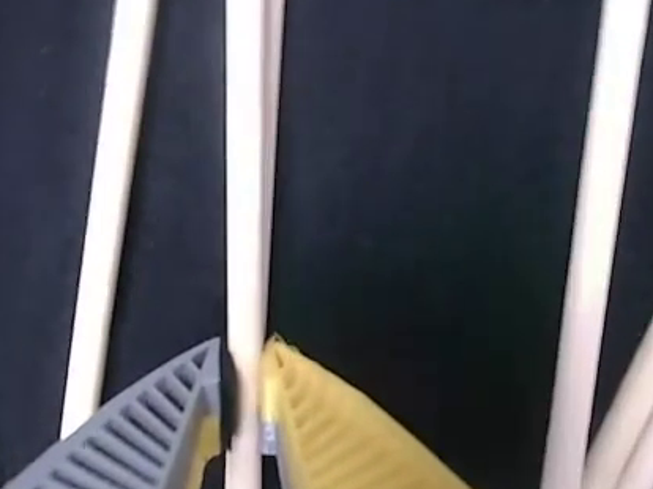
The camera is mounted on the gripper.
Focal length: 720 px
How far away from the viewer does the surface at (92, 398) sit (centimetres)?
=> ~14.4 centimetres.
Say how far the surface at (30, 133) is from the surface at (130, 76). (in centimetres)
=> ~2.2 centimetres.
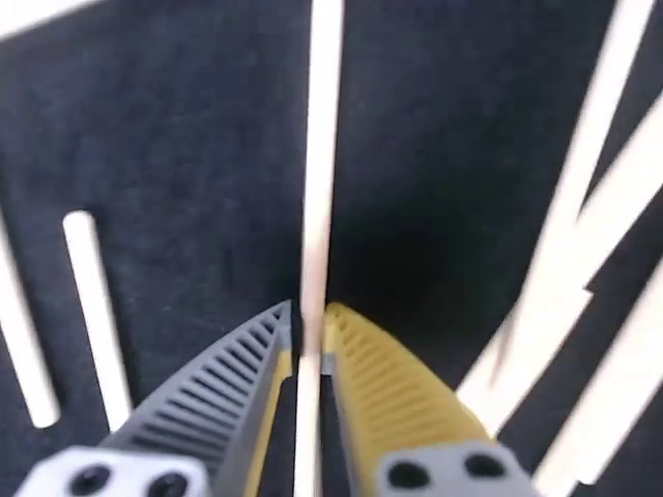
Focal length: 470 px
How far away from the viewer does the surface at (359, 157) sit (centimetres)?
=> ~11.9 centimetres.
Say how far the surface at (413, 223) is from the surface at (232, 25). (in centimetres)
=> ~6.6 centimetres.
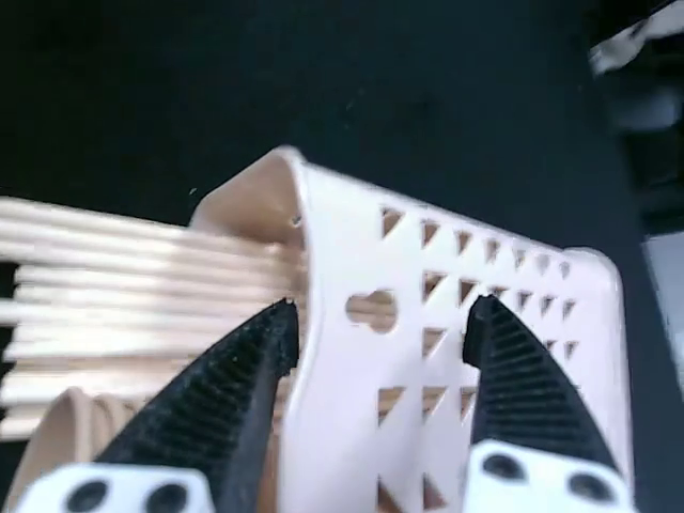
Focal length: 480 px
How far away from the viewer does the chopsticks at pixel (129, 278) sit (centimetres)?
=> ~15.9 centimetres.
Say how far the surface at (268, 97) is from the chopsticks at pixel (129, 278). (in centimetres)
=> ~9.4 centimetres.
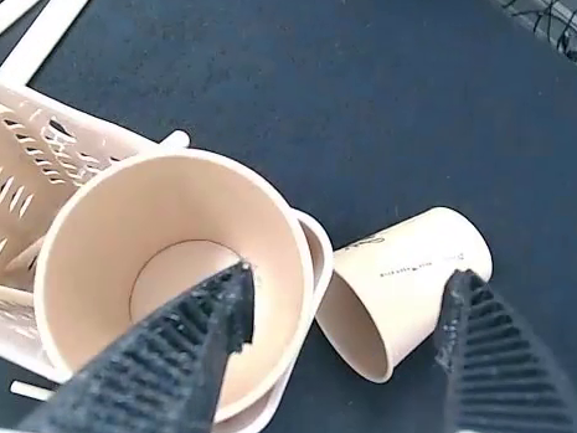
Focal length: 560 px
How far away from the viewer does the nested cups at pixel (109, 232) sit (centimetres)?
=> ~18.9 centimetres.
Say how far the single cup at pixel (393, 288) is from the surface at (467, 118). (in centimetres)
=> ~16.1 centimetres.
